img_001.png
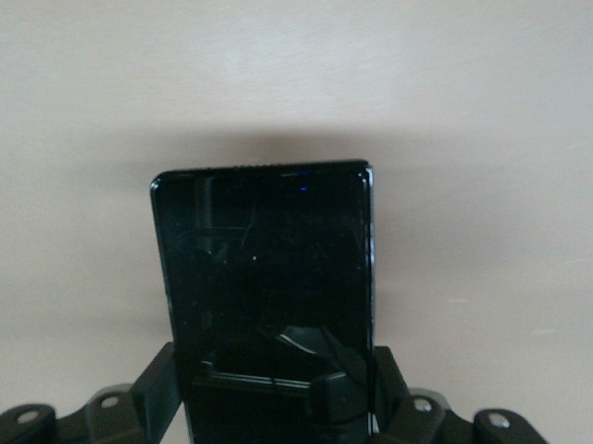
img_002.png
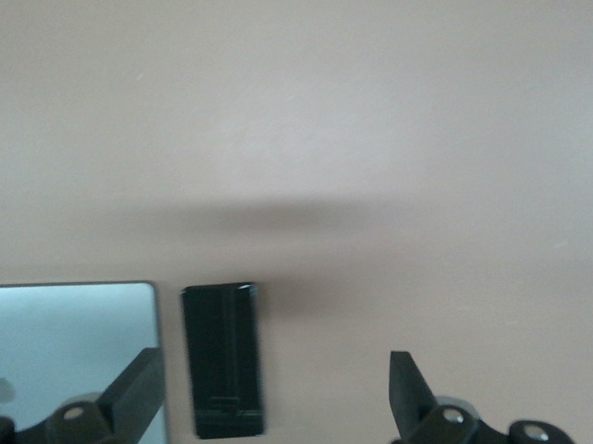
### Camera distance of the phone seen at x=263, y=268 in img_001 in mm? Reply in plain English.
126 mm or so.

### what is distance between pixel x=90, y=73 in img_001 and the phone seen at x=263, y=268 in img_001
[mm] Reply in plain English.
Best guess: 136 mm.

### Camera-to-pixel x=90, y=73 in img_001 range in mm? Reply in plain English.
Depth: 184 mm.

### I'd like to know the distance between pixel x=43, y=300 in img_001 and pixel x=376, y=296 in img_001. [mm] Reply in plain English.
approx 186 mm

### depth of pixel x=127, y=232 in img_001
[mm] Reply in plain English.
The depth is 204 mm.

